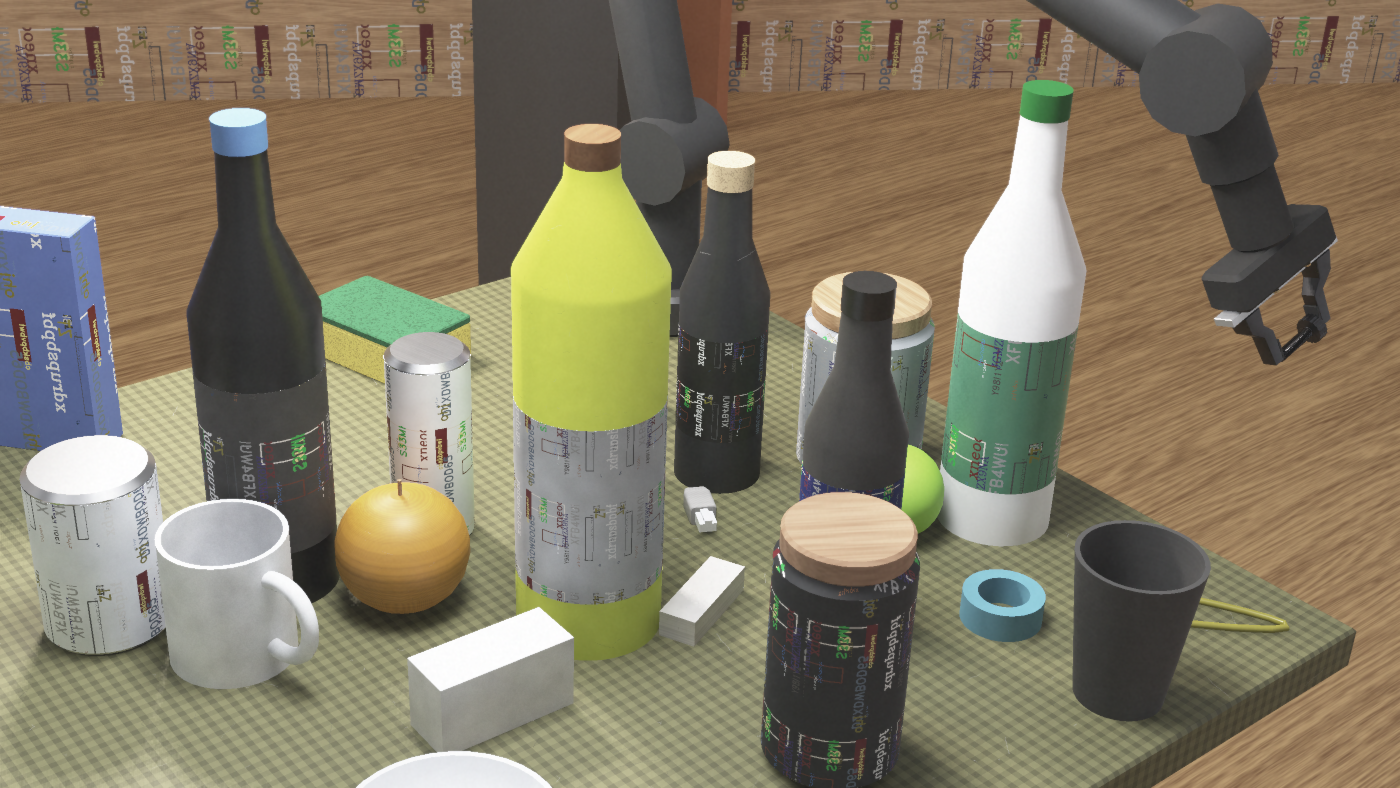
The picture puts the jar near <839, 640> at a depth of 92.7 centimetres.
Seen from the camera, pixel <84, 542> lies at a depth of 102.0 centimetres.
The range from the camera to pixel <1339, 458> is 301.0 centimetres.
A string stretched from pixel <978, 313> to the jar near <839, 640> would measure 29.2 centimetres.
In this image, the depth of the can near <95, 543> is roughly 102.1 centimetres.
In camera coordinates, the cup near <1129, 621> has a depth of 100.1 centimetres.
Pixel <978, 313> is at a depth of 113.6 centimetres.
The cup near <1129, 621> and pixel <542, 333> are 35.7 centimetres apart.
